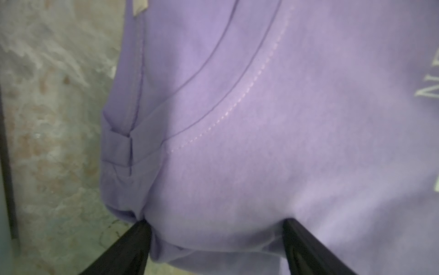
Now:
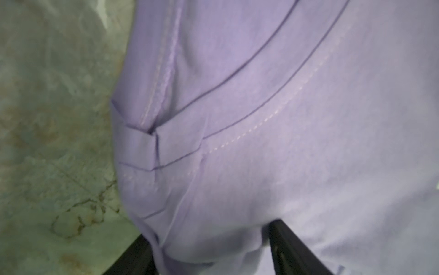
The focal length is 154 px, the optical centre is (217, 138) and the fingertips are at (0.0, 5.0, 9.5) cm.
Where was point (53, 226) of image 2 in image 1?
[100, 239]
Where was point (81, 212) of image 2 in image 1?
[118, 227]
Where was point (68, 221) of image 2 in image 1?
[110, 235]
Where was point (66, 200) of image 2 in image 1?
[107, 219]
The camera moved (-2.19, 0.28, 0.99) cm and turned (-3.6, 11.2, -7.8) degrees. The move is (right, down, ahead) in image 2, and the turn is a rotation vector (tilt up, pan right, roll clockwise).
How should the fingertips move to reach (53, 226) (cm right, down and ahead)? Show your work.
Same point in image 1: (100, 239)
Lens distortion: small
With the camera's turn undone = (100, 239) rotated by (3.6, -11.2, 7.8) degrees = (35, 223)
Parallax in x = 35 - 53 = -18 px
Pixels from centre = 35 - 217 = -182 px
Depth = (focal length * move right - pixels from centre * move ahead) / parallax = (154 * (-2.19) - (-182) * 0.99) / (-18) = (-337.26 - (-180.18)) / (-18) = -157.08 / (-18) = 8.7 cm
Right of the camera ~ -9.4 cm
Down from the camera ~ 4.7 cm
From the fingertips = (right, down, depth) - fingertips = (-9.4, 4.7, 8.7) - (0.0, 5.0, 9.5) = (-9.4, -0.3, -0.8) cm
Would the fingertips close on that exact spot? no
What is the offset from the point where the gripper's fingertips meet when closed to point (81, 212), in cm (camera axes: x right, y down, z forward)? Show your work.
Same point in image 1: (118, 227)
Lens distortion: small
With the camera's turn undone = (118, 227) rotated by (3.6, -11.2, 7.8) degrees = (60, 210)
Parallax in x = 60 - 81 = -21 px
Pixels from centre = 60 - 217 = -157 px
Depth = (focal length * move right - pixels from centre * move ahead) / parallax = (154 * (-2.19) - (-157) * 0.99) / (-21) = (-337.26 - (-155.43)) / (-21) = -181.83 / (-21) = 8.7 cm
Right of the camera ~ -7.7 cm
Down from the camera ~ 3.9 cm
From the fingertips = (right, down, depth) - fingertips = (-7.7, 3.9, 8.7) - (0.0, 5.0, 9.5) = (-7.7, -1.1, -0.8) cm
Would the fingertips close on that exact spot? no
